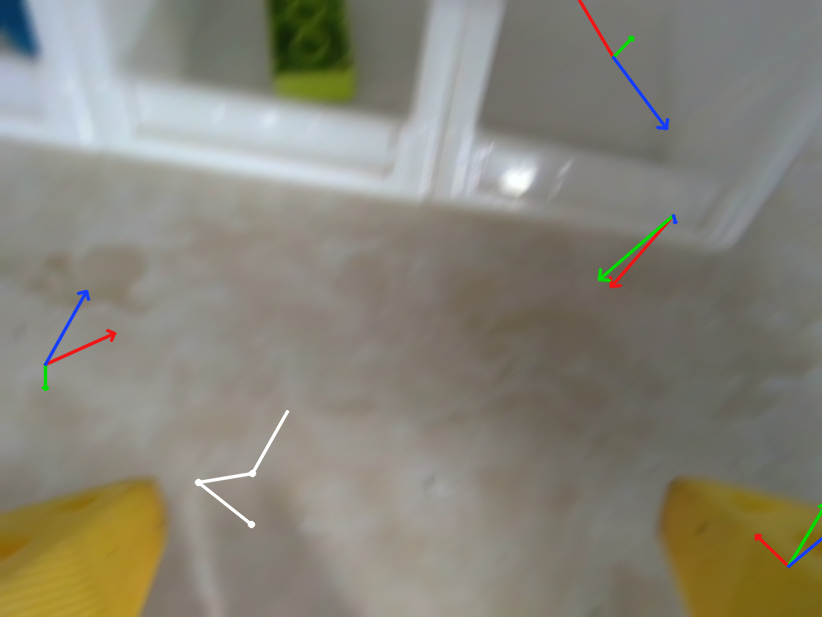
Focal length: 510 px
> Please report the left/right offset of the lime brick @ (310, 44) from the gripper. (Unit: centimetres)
4.1 centimeters left
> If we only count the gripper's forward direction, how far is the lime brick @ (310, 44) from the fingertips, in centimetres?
16.2 centimeters
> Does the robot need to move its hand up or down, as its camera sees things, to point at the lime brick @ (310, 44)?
up
